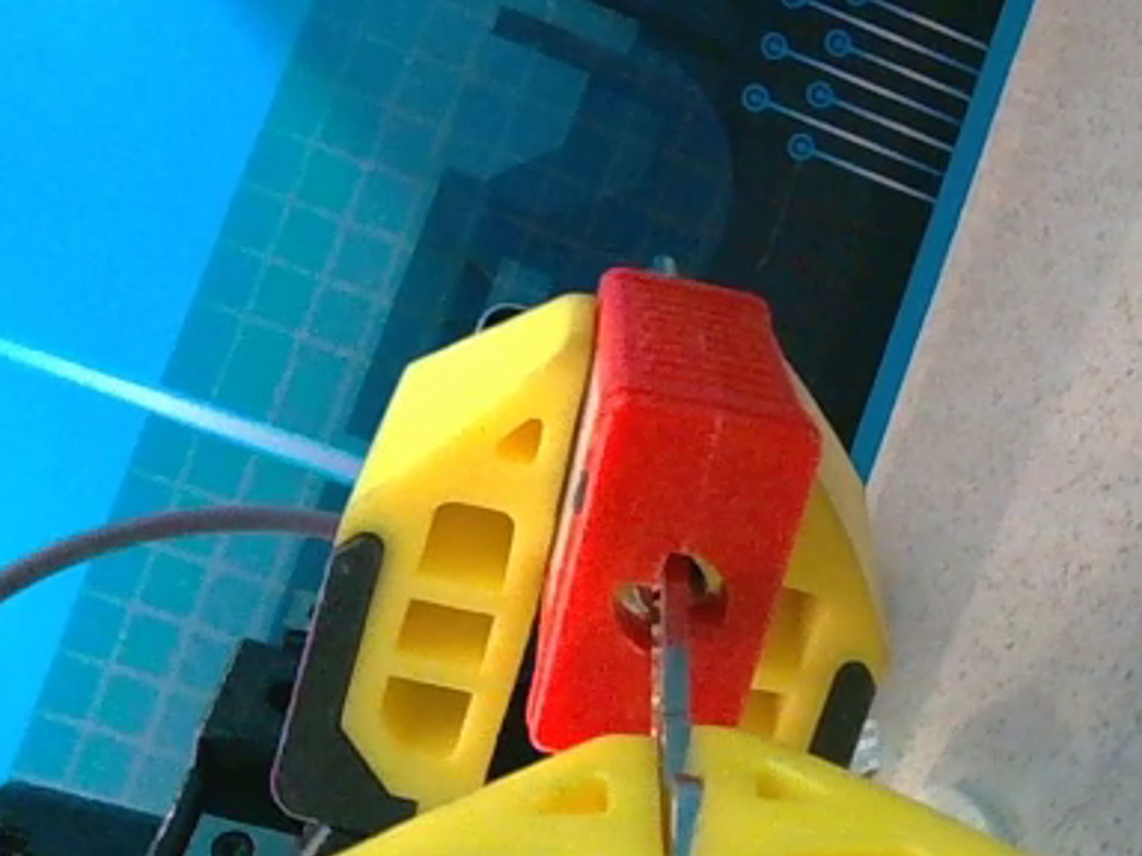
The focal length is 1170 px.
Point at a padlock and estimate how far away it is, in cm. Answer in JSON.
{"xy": [682, 417], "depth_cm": 10.4}
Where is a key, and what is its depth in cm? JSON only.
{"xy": [670, 714], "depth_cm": 9.1}
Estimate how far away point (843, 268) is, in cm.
75.8
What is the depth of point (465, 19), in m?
0.725
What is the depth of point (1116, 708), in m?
0.375
